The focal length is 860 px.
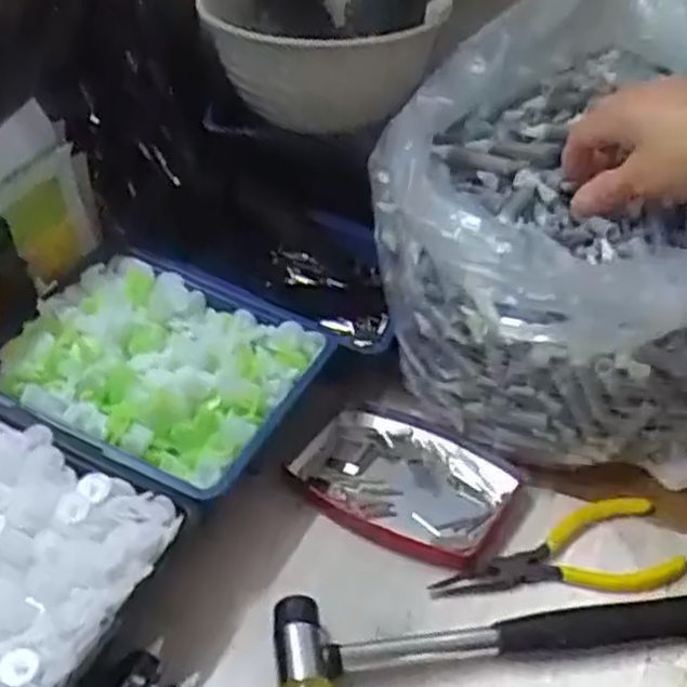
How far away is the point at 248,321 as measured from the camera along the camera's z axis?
0.51 meters

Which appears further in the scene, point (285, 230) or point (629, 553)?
point (285, 230)

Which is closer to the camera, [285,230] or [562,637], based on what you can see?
[562,637]

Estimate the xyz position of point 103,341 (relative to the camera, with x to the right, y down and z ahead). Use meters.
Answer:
(-0.132, -0.001, 0.469)

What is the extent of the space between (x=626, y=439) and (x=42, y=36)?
16.66 inches

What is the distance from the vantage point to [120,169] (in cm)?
54.8

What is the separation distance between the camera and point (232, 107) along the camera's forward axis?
0.59m

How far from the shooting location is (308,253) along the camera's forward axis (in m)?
0.59

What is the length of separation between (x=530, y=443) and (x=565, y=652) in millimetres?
112

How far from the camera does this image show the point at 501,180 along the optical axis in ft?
1.68

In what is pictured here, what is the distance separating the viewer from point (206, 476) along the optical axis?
0.43 metres

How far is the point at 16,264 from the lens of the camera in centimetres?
47.9

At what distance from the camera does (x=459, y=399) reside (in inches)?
18.98

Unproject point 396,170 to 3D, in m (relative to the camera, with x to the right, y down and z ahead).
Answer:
(0.029, -0.095, 0.475)

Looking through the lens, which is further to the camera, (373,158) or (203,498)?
(373,158)

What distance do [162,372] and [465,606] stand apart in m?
0.20

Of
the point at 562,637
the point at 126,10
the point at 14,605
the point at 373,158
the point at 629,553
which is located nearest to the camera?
the point at 14,605

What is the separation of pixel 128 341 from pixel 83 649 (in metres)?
0.18

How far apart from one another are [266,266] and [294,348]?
11.9 cm

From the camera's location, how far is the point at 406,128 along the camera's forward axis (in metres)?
0.48

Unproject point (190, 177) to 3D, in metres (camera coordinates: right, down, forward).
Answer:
(-0.099, -0.107, 0.555)

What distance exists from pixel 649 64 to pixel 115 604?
43.3 cm

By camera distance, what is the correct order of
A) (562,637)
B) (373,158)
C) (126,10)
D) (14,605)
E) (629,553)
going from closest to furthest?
(14,605) → (562,637) → (629,553) → (373,158) → (126,10)
